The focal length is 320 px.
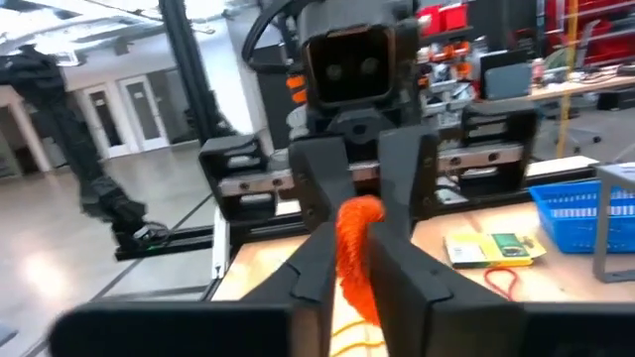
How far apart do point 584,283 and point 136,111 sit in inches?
216.56

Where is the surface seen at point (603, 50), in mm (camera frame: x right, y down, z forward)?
(2974, -1354, 3321)

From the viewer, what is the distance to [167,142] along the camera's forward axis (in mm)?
4958

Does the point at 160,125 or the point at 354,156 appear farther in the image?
the point at 160,125

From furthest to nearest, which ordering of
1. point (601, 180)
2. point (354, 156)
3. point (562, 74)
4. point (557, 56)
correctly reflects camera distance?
point (557, 56) → point (562, 74) → point (601, 180) → point (354, 156)

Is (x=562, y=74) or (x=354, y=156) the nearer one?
(x=354, y=156)

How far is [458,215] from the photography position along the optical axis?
1.885 feet

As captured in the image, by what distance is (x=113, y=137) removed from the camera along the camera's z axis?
15.930ft

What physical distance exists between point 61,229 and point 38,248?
0.466 metres

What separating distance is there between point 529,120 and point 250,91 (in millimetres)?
4817

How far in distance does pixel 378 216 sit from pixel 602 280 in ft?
1.335

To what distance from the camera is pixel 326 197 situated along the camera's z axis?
15.6 centimetres

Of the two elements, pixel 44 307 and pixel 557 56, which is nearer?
pixel 44 307

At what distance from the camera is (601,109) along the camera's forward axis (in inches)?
140.41

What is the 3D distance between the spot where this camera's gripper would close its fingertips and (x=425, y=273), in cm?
4.2

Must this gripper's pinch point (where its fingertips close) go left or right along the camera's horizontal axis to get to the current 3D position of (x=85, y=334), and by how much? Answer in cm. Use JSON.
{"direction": "left", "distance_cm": 3.7}

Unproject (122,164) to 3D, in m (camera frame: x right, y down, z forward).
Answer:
(-3.047, -0.239, 4.933)

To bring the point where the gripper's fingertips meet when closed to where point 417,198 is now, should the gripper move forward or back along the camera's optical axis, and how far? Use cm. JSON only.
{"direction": "forward", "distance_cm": 5.7}

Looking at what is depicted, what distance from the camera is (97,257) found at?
278.9cm

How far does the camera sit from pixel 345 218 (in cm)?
11.4

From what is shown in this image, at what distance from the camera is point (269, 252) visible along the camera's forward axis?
1.930 feet

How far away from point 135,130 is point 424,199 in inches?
218.35

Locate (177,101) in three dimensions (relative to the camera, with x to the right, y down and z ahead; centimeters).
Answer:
(-215.0, -117.9, 483.0)

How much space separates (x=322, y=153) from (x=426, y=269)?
102mm

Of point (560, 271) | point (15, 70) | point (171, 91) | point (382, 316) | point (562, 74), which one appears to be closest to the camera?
point (382, 316)

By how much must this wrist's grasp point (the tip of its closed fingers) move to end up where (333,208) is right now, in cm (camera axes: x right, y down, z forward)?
(-0.4, -0.5, 4.4)

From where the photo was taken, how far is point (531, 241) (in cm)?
44.4
